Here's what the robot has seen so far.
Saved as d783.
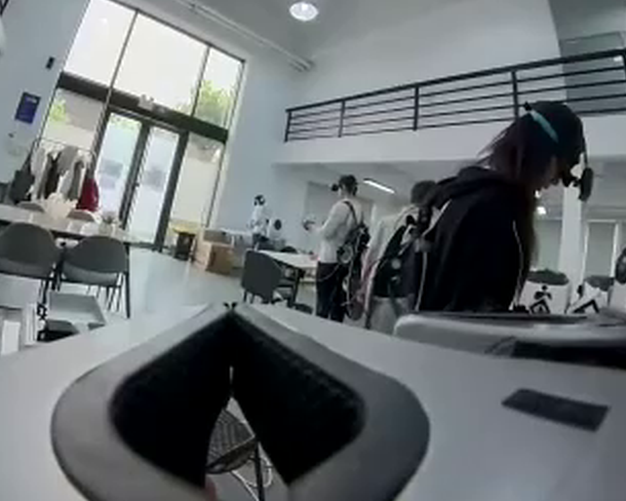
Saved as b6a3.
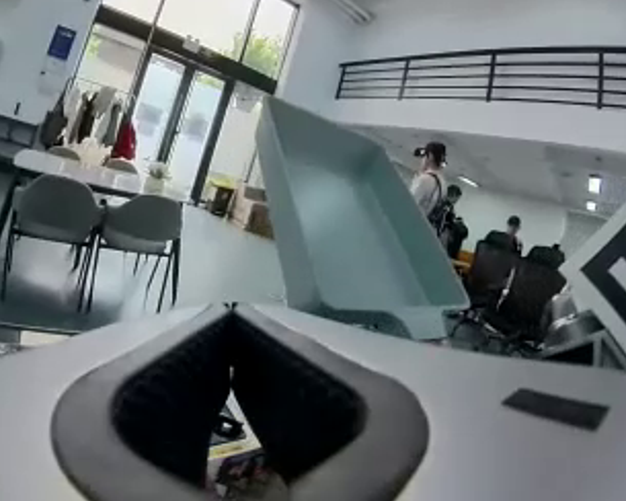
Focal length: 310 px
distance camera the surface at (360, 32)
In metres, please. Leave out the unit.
5.26
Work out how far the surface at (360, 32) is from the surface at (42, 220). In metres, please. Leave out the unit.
6.31
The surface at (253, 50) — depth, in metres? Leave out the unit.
4.56
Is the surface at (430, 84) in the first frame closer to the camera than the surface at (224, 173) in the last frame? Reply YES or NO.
YES
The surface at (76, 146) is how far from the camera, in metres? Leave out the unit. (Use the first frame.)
3.72
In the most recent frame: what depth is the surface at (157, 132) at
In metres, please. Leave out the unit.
4.07
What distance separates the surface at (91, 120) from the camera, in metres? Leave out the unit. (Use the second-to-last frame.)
3.77
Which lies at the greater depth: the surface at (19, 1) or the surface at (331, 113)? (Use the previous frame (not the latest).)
surface at (331, 113)
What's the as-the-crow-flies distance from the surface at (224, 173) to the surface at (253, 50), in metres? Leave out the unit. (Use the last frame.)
2.29
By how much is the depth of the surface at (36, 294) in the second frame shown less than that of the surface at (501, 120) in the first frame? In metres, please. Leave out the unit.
2.47
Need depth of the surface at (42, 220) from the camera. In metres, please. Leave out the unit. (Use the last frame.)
1.14
